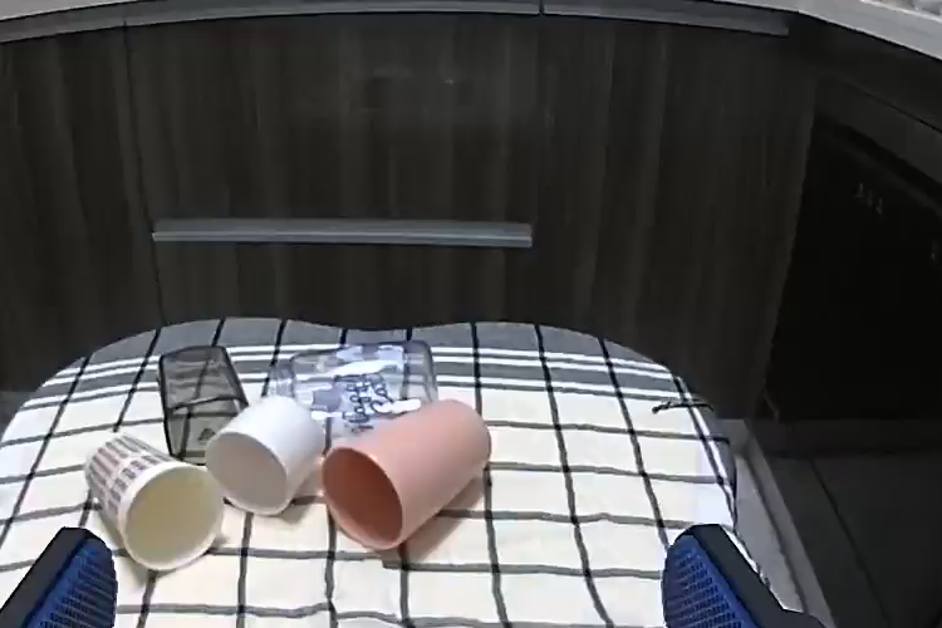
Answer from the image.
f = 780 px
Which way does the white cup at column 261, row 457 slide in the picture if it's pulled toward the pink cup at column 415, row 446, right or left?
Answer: Right.
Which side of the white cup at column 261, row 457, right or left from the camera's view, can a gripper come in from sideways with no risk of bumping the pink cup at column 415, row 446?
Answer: Left.
